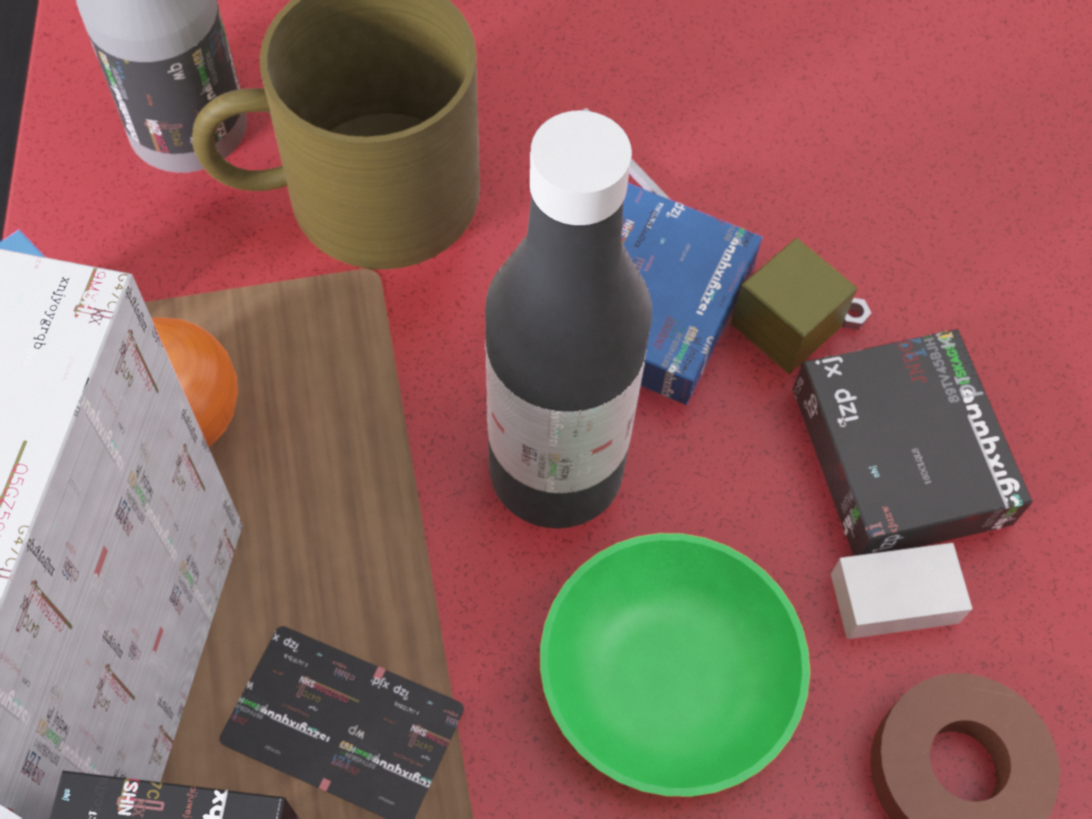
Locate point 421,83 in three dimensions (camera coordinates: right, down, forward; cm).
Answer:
(-6.0, -15.7, 68.8)

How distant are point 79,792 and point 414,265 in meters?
0.335

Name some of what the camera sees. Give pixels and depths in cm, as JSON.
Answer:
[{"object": "nut", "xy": [862, 310], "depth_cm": 67.2}, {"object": "bottle", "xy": [567, 332], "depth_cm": 48.4}]

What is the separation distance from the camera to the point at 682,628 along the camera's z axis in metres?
0.600

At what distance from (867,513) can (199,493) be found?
27.2 centimetres

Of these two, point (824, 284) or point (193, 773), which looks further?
point (824, 284)

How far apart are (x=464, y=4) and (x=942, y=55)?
25.1cm

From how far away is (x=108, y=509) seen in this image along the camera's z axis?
1.488 ft

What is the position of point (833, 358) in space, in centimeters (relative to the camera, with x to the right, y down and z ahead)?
(12.7, -2.3, 63.2)

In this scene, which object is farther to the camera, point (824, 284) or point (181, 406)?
point (824, 284)

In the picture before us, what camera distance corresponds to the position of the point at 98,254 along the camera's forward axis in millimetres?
679

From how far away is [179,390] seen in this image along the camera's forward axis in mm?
500

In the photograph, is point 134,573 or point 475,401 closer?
point 134,573

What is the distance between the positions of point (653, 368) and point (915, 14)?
10.68 inches

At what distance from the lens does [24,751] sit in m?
0.423

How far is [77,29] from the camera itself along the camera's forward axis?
0.739 metres

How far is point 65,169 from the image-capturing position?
2.297ft

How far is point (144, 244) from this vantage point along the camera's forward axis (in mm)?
682
